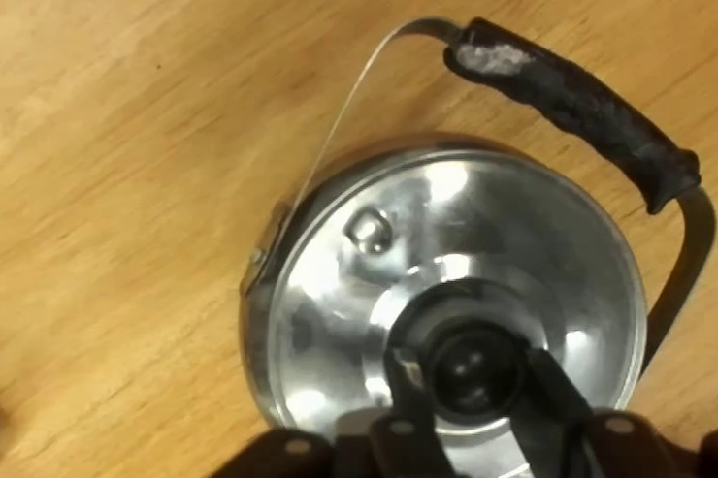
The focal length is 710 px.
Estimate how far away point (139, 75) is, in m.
0.24
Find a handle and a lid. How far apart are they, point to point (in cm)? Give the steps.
Handle: at (505, 62), depth ≈ 17.9 cm
Lid: at (457, 237), depth ≈ 17.1 cm
Difference in the image plane ≈ 4.7 cm
Depth difference = 17.9 − 17.1 = 0.8 cm
Distance = √(difference in the image plane² + depth difference²) = √(4.7² + 0.8²) = 4.8 cm
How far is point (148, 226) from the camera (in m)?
0.25
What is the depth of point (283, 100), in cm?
24.3
